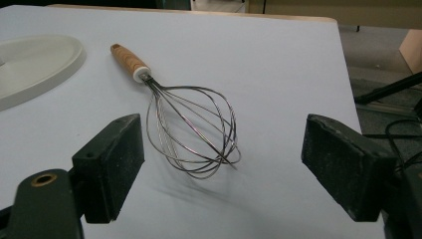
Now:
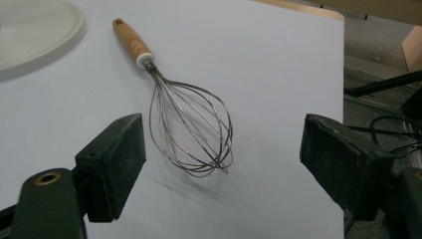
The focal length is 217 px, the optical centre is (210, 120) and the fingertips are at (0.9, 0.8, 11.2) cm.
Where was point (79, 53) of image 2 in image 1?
[78, 78]
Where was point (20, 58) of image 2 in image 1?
[20, 87]
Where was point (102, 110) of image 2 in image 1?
[99, 124]
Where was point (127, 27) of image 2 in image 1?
[123, 48]
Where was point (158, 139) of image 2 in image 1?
[157, 141]
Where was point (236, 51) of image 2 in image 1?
[233, 58]
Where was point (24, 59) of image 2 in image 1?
[24, 87]
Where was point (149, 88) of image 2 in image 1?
[147, 99]
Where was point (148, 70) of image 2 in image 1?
[145, 81]
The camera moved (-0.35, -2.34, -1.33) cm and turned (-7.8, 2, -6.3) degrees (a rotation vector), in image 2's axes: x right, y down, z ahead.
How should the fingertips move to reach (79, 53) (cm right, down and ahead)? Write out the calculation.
In image 1: (78, 78)
Lens distortion: small
Corrected for the turn = (78, 78) rotated by (7.8, -2, 6.3) degrees = (69, 29)
Disparity in y = 29 - 53 = -24 px
Pixels from centre = 29 - 120 = -91 px
Depth = (focal length × move down - pixels from centre × move ahead) / disparity = (217 × (-2.34) - (-91) × (-1.33)) / (-24) = (-507.78 - 121.03) / (-24) = -628.81 / (-24) = 26.2 cm
Right of the camera ≈ -16.0 cm
Down from the camera ≈ -8.2 cm
From the fingertips = (right, down, depth) - fingertips = (-16.0, -8.2, 26.2) - (0.9, 0.8, 11.2) = (-16.9, -9.0, 15.0) cm
Between the fingers? no
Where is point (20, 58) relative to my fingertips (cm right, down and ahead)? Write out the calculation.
In image 1: (20, 87)
Lens distortion: small
Corrected for the turn = (20, 87) rotated by (7.8, -2, 6.3) degrees = (5, 31)
Disparity in y = 31 - 58 = -27 px
Pixels from centre = 31 - 120 = -89 px
Depth = (focal length × move down - pixels from centre × move ahead) / disparity = (217 × (-2.34) - (-89) × (-1.33)) / (-27) = (-507.78 - 118.37) / (-27) = -626.15 / (-27) = 23.2 cm
Right of the camera ≈ -20.5 cm
Down from the camera ≈ -6.7 cm
From the fingertips = (right, down, depth) - fingertips = (-20.5, -6.7, 23.2) - (0.9, 0.8, 11.2) = (-21.4, -7.5, 12.0) cm
Between the fingers? no
